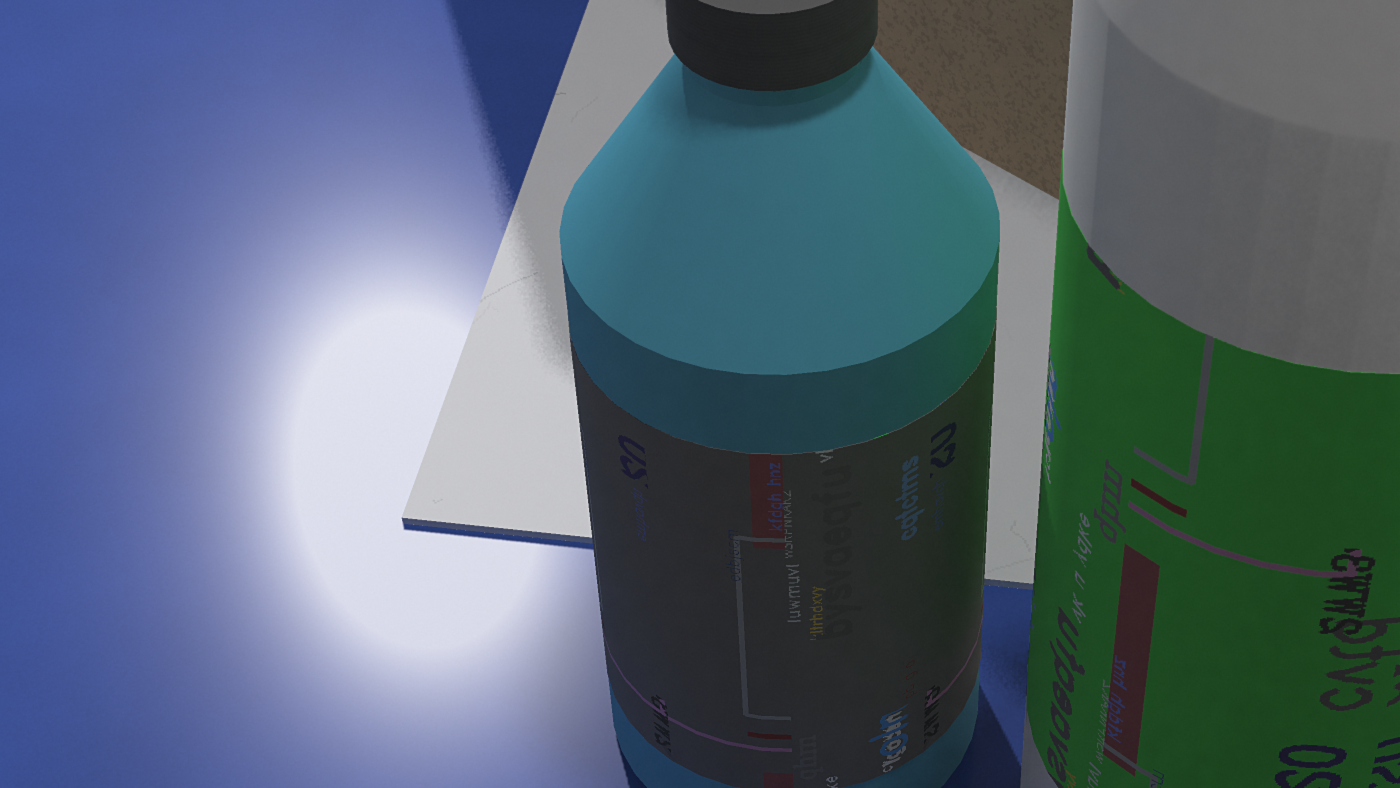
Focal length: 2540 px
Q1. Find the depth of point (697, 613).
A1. 40.4 cm

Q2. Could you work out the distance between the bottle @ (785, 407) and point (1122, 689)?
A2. 6.4 cm

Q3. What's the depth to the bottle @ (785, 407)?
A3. 36.7 cm

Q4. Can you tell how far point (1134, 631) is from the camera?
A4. 35.8 cm

